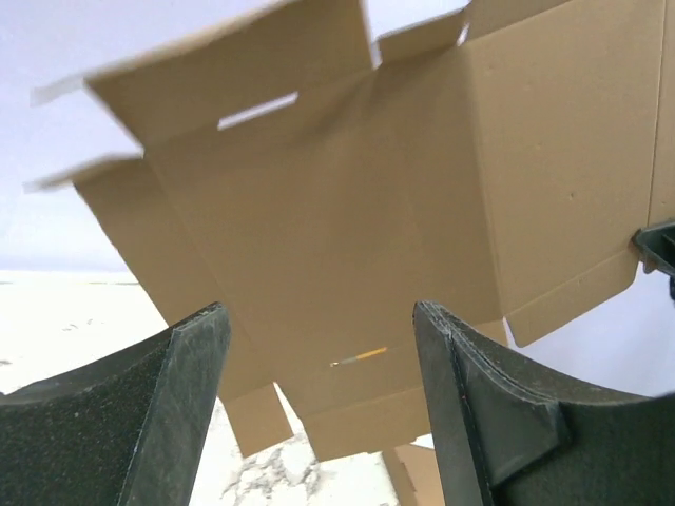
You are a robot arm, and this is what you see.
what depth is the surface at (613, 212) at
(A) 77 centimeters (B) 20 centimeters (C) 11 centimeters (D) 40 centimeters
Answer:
D
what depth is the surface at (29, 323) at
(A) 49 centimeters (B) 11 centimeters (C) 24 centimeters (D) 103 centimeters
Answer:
A
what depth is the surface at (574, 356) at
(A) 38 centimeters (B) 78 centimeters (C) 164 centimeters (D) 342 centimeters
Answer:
B
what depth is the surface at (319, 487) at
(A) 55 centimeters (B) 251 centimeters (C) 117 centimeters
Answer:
A
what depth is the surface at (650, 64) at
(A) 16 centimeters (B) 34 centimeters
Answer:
B
